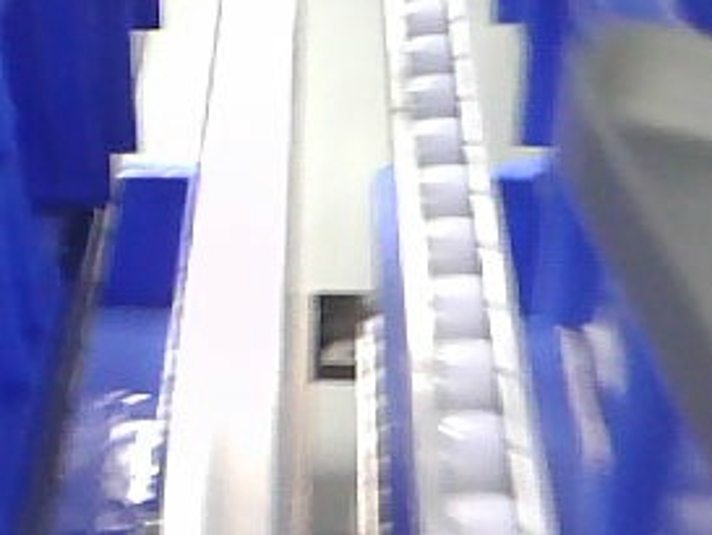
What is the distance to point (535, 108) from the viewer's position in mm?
535

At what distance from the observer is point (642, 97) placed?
1.167 feet

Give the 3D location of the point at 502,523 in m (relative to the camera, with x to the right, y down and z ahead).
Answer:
(0.047, 0.084, 0.431)

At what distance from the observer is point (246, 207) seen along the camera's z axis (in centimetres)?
50.5

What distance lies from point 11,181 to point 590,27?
19.1 cm

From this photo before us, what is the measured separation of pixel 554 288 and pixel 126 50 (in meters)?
0.192

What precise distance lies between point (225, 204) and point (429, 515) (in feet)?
0.486

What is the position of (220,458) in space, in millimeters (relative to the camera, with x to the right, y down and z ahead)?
(-42, 60, 400)

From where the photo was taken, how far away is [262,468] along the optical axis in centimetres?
39.9

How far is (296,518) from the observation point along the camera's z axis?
39.5 cm

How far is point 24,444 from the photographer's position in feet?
1.438

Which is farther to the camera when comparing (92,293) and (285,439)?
(92,293)

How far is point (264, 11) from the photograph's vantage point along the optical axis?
647 mm

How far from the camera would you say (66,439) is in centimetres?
46.6

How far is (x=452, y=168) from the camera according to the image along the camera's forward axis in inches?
23.65

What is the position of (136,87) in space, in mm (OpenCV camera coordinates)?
(-94, -77, 547)

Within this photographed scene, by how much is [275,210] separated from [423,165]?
0.120 metres

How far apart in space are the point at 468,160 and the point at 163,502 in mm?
276
